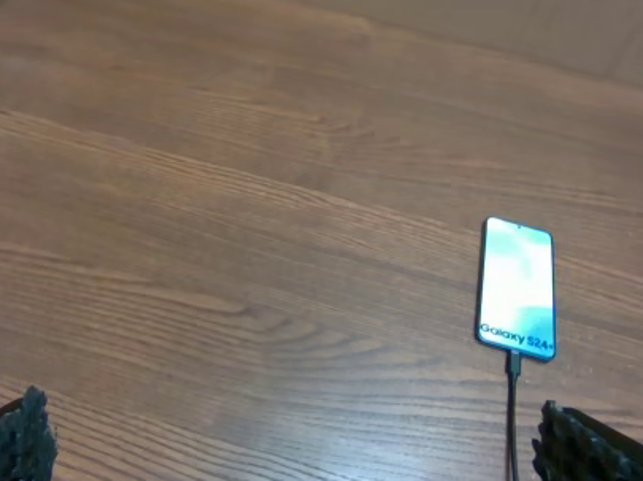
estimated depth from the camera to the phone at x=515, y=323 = 49.9cm
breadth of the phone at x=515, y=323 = 7.8cm
